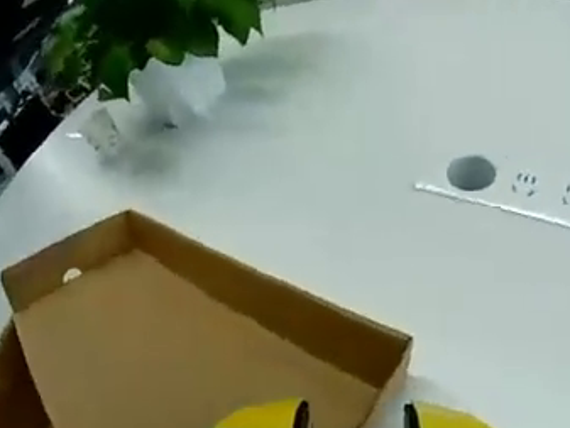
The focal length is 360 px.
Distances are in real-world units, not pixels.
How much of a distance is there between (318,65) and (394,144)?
0.263m

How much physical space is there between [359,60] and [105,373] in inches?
19.24

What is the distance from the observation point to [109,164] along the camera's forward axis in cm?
60.7

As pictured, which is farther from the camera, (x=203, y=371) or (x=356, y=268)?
(x=356, y=268)

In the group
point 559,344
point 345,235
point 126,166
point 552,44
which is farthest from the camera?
point 126,166

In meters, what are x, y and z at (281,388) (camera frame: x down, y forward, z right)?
(0.099, 0.188, -0.005)

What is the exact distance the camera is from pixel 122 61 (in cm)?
38.2

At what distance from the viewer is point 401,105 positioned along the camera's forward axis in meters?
0.362

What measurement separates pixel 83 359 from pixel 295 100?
0.384 metres

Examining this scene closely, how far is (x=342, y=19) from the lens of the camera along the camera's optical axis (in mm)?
659

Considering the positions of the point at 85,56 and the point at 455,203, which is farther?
the point at 85,56

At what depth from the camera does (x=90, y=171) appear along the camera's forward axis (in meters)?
0.638

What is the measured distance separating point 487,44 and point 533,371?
43.5 centimetres

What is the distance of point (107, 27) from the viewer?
1.275ft

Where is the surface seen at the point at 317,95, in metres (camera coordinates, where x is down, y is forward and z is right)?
(-0.154, 0.446, 0.038)

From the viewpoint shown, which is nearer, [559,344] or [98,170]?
[559,344]

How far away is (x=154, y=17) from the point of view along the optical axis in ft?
1.314

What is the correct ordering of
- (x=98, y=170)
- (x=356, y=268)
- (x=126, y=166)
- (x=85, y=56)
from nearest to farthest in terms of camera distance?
1. (x=356, y=268)
2. (x=85, y=56)
3. (x=126, y=166)
4. (x=98, y=170)

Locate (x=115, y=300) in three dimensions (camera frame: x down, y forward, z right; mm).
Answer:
(70, 278, -148)

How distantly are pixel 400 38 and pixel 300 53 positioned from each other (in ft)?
0.584

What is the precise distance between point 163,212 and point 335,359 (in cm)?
28.7

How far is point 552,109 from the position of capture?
0.893 feet

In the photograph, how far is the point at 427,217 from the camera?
0.825ft
